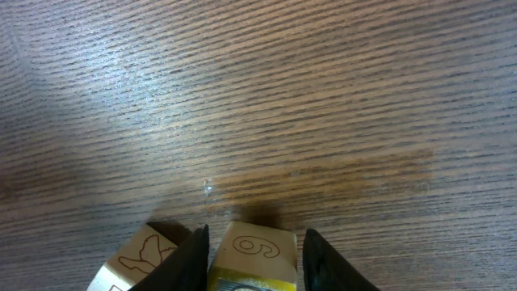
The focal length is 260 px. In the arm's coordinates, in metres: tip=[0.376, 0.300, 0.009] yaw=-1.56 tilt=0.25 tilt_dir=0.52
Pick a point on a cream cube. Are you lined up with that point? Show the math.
Cream cube: at (142, 254)
Spot straight below the gripper: (255, 241)
Offset right in the image ≈ -0.046 m
Offset up in the image ≈ -0.012 m
Image right, in the arm's axes = (cos(yaw), sin(yaw)) = (cos(-1.56), sin(-1.56)) = (0.011, -1.000)
Image up, in the arm's axes = (-sin(yaw), cos(yaw)) = (1.000, 0.011)
Move = offset right × image right + offset up × image up = -0.046 × (0.011, -1.000) + (-0.012) × (1.000, 0.011) = (-0.013, 0.046) m
New position = tip + move = (0.376, 0.300) + (-0.013, 0.046) = (0.363, 0.346) m
Distance to move = √((-0.013)² + 0.046²) = 0.048 m
Lined up (within 0.02 m)? 0.048 ≥ 0.02, so no
